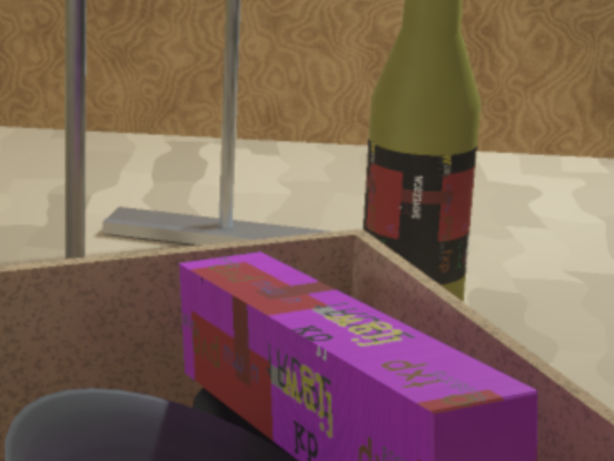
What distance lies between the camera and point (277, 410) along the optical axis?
21.14 inches

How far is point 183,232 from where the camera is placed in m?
0.991

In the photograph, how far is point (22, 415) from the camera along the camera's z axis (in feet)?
1.609

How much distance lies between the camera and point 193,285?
601 millimetres

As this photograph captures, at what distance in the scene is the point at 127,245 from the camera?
38.99 inches

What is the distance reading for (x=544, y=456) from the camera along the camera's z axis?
54.6cm

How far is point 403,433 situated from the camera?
17.67 inches

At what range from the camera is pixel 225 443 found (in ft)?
1.818

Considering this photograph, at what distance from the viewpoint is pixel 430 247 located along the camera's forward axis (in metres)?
0.830

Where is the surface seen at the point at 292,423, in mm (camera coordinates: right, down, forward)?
(-5, 66, 526)
